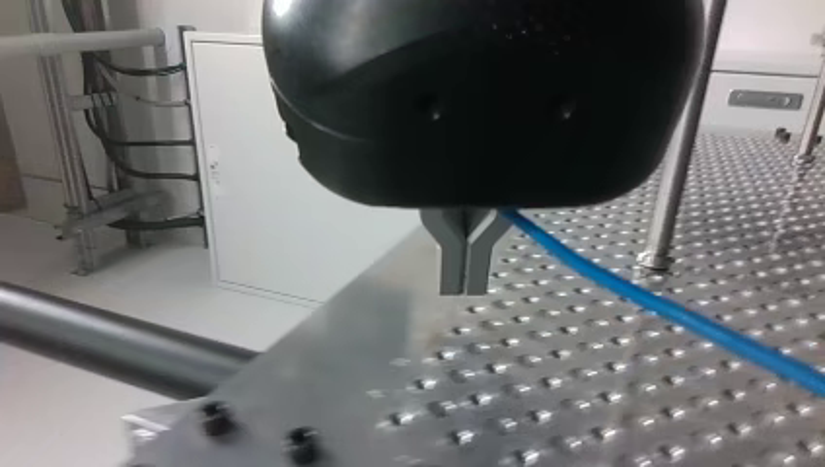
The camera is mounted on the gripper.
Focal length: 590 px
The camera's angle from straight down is 68 degrees.
